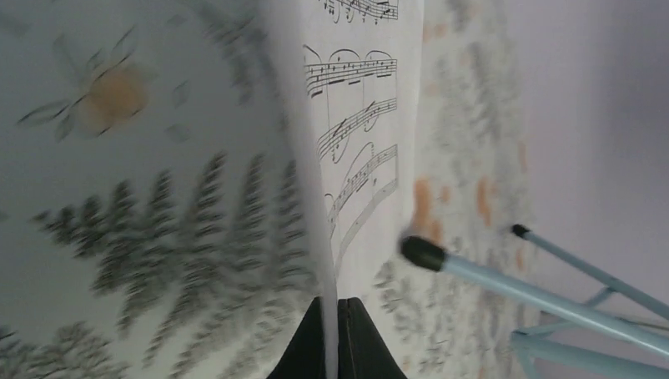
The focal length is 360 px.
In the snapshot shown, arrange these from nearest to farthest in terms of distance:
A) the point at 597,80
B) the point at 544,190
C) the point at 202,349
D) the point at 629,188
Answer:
the point at 202,349 → the point at 597,80 → the point at 629,188 → the point at 544,190

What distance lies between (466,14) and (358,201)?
25.2 cm

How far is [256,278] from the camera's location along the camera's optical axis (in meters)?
0.137

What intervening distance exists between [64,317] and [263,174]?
7.4 centimetres

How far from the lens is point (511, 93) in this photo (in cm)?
52.8

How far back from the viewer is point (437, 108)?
28.6cm

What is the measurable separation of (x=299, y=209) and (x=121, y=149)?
7.5 cm

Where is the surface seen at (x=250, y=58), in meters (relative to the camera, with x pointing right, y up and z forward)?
(-0.031, 0.048, 0.130)

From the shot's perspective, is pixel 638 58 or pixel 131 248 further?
pixel 638 58

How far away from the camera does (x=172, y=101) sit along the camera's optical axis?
0.350ft

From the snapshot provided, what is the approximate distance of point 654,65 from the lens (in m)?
0.466

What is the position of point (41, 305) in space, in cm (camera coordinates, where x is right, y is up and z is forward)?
(-6.8, -2.7, 8.3)

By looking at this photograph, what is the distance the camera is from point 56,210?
84 millimetres

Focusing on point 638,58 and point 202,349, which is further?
point 638,58

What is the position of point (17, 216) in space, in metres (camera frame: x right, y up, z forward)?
(-0.070, -0.006, 0.078)

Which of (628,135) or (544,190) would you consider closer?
(628,135)

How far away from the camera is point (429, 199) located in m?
0.278

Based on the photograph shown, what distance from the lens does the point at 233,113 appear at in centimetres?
12.5

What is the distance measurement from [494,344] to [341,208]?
42.3cm

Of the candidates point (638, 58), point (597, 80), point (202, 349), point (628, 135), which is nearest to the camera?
point (202, 349)

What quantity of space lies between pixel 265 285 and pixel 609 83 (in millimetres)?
580

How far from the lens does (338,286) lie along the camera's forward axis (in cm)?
18.2

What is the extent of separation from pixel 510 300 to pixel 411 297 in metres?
0.390
